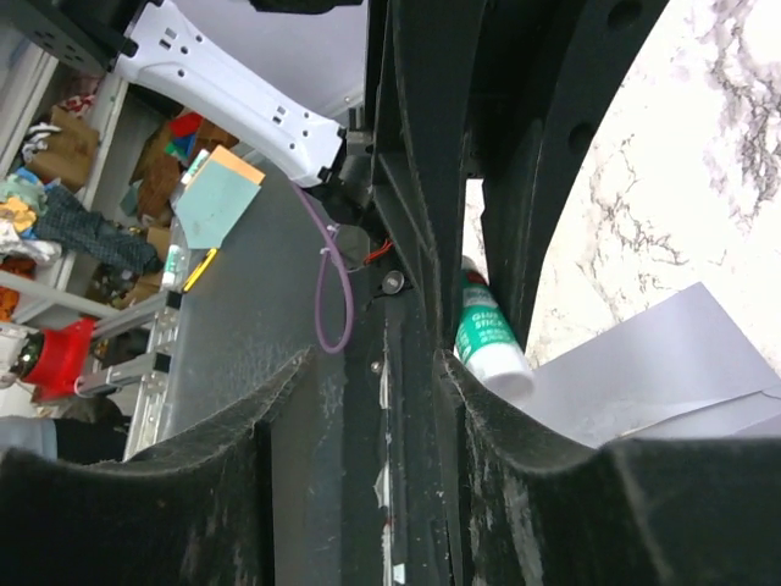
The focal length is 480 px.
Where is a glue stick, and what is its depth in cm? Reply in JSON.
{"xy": [489, 350], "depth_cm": 14.2}
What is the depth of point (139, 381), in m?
0.818
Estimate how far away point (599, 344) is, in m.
0.414
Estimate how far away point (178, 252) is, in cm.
91.4
